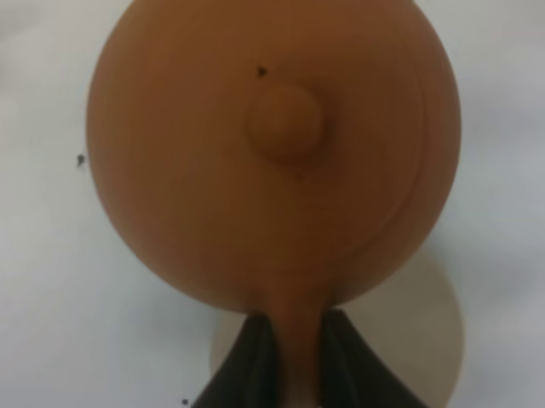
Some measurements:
1. how far away is the spot at <5, 235> from the camera in this shot
21cm
2. Camera distance of the spot at <444, 223>?
26cm
3. Report the depth difference of the spot at <524, 355> with respect to the spot at <79, 336>.
5cm
4. Report the depth value at the spot at <408, 351>.
24cm
5. What's the depth of the spot at <172, 384> in this frame?
23cm
6. Estimate the camera's range to the spot at <474, 321>.
26cm
